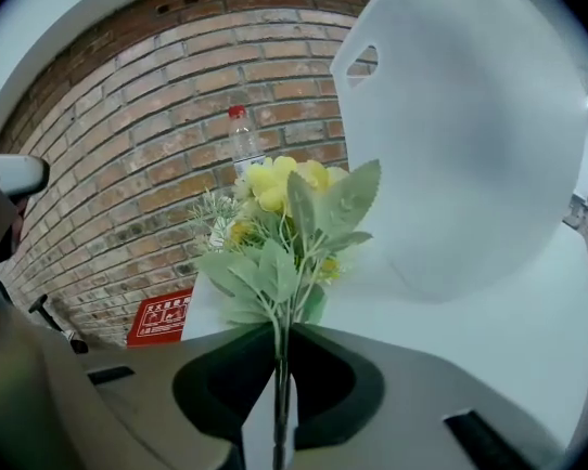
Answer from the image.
Operator: Who's farther from the camera here, the point at (390, 318) or the point at (312, 144)?
Robot: point at (312, 144)
Operator: How far is the point at (310, 136) from the point at (170, 211) (cm)? Digits only.
Robot: 42.4
Operator: Please report the distance between the lens and the point at (310, 136). Answer in cm. Digits only.
Robot: 39.4
